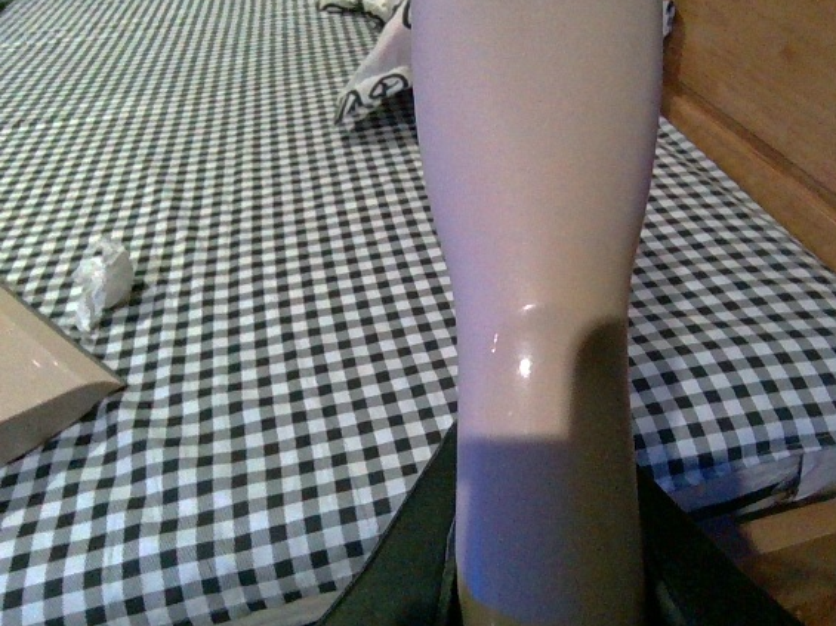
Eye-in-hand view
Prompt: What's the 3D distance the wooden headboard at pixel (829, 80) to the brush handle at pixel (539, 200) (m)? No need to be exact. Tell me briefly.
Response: Roughly 0.57 m.

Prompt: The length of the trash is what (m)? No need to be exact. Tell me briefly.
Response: Somewhere around 0.08 m.

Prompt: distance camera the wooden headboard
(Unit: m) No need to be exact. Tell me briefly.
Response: About 0.52 m from the camera.

